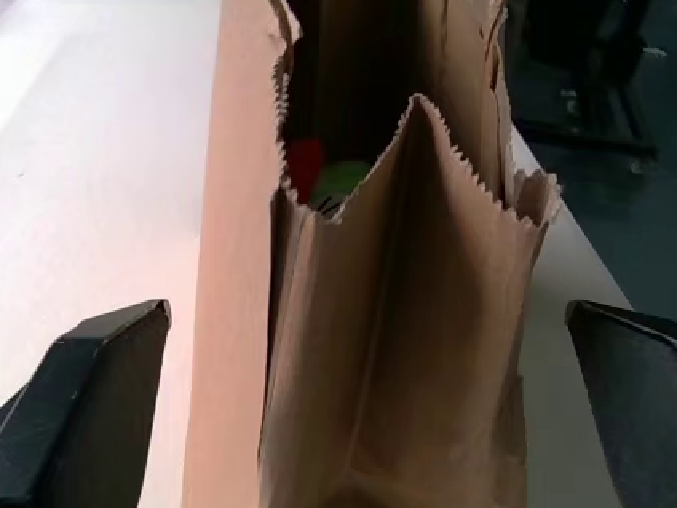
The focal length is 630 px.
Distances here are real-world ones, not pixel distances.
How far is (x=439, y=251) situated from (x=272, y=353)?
0.030 metres

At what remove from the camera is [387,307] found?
0.355ft

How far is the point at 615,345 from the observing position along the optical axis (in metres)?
0.088

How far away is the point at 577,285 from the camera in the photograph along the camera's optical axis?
0.270 m

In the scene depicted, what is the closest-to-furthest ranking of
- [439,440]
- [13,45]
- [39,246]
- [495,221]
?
[495,221]
[439,440]
[39,246]
[13,45]

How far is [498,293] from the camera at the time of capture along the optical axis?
9.0 cm

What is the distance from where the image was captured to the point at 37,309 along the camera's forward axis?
25.2 cm

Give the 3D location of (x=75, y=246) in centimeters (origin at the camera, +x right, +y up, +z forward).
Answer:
(-12.0, 0.3, 28.6)

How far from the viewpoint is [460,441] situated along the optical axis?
0.345ft

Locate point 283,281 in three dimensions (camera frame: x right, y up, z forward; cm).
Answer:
(-0.7, -0.4, 8.0)

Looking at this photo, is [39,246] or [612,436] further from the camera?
[39,246]

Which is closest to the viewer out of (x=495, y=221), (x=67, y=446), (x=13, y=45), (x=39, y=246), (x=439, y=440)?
(x=67, y=446)

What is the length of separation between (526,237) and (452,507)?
0.056 metres

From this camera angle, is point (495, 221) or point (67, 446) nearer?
point (67, 446)

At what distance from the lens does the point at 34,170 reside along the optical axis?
0.336 meters

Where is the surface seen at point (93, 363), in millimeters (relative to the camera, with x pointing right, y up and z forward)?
(-28, -13, 72)

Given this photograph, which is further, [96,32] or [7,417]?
[96,32]

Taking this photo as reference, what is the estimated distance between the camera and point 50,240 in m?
0.288

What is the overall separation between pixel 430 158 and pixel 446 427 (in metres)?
0.045

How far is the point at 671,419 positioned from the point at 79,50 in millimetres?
491

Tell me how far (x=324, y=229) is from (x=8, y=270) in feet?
0.787

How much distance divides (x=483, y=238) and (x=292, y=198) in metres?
0.028

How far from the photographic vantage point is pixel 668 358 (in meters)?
0.077
